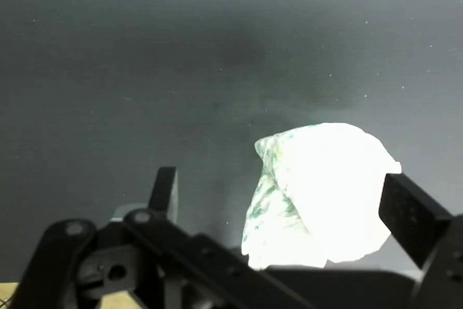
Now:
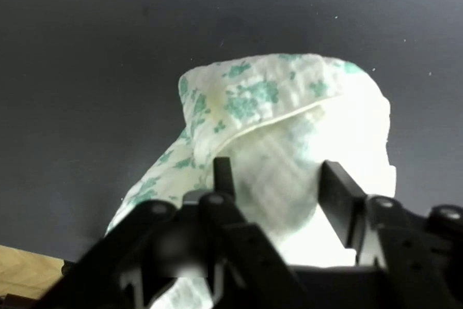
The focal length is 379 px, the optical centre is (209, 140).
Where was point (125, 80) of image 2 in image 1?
[213, 147]
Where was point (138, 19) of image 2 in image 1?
[213, 111]
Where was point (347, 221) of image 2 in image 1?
on the gripper
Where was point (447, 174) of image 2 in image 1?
[443, 142]
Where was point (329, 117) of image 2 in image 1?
[338, 150]
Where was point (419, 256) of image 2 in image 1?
on the gripper
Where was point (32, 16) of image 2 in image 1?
[152, 129]
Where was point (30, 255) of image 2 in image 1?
hidden
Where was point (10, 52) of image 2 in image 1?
[141, 152]
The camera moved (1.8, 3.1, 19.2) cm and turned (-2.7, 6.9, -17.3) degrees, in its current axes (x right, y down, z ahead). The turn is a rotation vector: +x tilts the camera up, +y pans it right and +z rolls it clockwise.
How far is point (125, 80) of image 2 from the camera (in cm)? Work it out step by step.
Match in image 1: (213, 147)
Lens distortion: small
Corrected for the turn = (213, 147) rotated by (2.7, -6.9, 17.3) degrees = (168, 123)
Parallax in x = 168 - 125 = 43 px
Pixels from centre = 168 - 209 = -41 px
Depth = (focal length * move right - pixels from centre * move ahead) / parallax = (379 * 1.8 - (-41) * 19.2) / 43 = (682.2 - (-787.2)) / 43 = 1469.4 / 43 = 34.2 cm
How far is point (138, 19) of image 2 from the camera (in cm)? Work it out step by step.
Match in image 1: (213, 111)
Lens distortion: small
Corrected for the turn = (213, 111) rotated by (2.7, -6.9, 17.3) degrees = (179, 89)
Parallax in y = 89 - 19 = 70 px
Pixels from centre = 89 - 140 = -51 px
Depth = (focal length * move down - pixels from centre * move ahead) / parallax = (379 * 3.1 - (-51) * 19.2) / 70 = (1174.9 - (-979.2)) / 70 = 2154.1 / 70 = 30.8 cm
